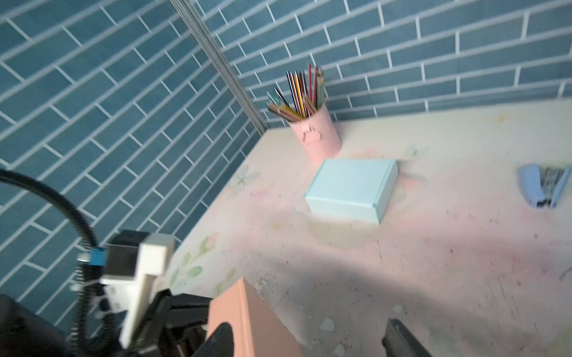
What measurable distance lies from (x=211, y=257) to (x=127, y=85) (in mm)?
445

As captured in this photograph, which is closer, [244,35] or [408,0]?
[408,0]

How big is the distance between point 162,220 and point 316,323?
21.42 inches

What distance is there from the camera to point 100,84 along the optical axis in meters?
0.593

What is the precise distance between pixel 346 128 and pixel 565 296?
1.612 feet

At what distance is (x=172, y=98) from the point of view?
2.326ft

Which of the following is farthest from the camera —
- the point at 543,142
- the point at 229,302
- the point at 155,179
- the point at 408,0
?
the point at 155,179

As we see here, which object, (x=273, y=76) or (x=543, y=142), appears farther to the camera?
(x=273, y=76)

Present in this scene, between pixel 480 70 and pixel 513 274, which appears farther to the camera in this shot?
pixel 480 70

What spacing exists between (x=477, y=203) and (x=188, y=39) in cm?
80.5

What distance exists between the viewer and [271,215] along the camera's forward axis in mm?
550

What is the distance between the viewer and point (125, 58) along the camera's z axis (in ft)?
2.056

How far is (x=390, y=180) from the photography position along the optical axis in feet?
1.328

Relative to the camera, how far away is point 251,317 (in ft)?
0.623

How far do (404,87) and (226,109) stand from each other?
21.92 inches

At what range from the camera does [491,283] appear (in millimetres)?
257

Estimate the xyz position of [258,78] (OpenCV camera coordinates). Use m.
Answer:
(-0.081, -0.292, 0.779)

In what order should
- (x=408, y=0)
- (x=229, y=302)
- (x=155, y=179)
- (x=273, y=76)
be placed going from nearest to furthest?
1. (x=229, y=302)
2. (x=408, y=0)
3. (x=155, y=179)
4. (x=273, y=76)

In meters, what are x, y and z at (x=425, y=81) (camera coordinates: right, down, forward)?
(0.307, -0.198, 0.508)

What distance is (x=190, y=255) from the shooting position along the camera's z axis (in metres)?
0.607

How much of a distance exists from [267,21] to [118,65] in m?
0.370

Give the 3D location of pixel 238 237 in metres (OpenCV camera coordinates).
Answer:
(-0.108, 0.134, 0.556)

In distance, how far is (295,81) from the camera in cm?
55.9
